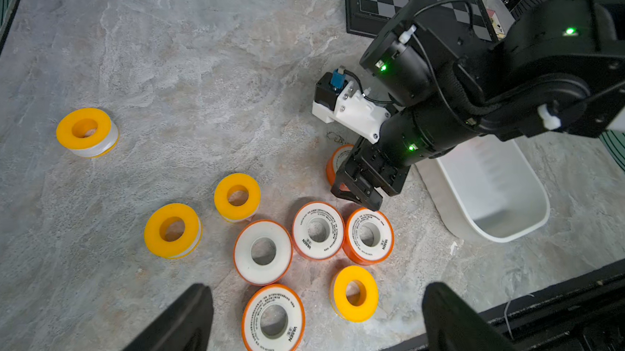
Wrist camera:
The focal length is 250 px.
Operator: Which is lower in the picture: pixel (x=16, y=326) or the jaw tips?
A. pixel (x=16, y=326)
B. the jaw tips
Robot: A
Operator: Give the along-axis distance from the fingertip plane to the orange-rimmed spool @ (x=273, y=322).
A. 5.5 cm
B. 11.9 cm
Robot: B
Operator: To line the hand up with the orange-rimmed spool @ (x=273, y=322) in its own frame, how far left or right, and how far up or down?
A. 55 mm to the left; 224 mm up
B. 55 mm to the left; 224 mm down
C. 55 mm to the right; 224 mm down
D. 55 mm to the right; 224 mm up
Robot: B
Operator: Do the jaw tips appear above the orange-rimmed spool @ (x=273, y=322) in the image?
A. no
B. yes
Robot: B
